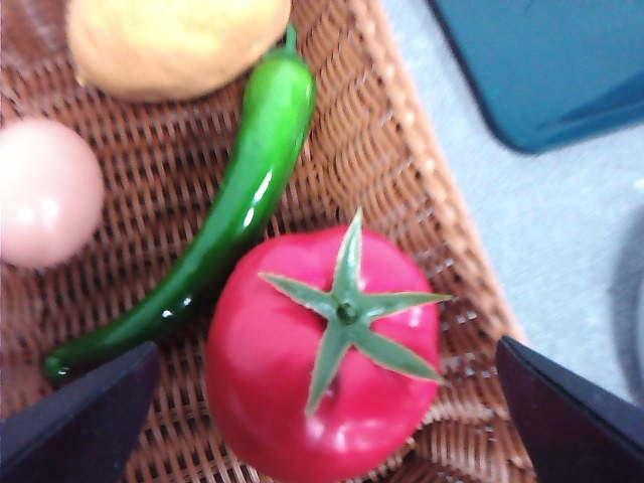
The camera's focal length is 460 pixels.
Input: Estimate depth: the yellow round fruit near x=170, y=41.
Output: about 6.7 inches
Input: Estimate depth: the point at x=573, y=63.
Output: about 10.7 inches
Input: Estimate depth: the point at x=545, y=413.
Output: about 3.9 inches
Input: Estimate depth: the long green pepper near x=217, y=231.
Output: about 7.0 inches
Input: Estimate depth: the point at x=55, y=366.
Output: about 6.8 inches
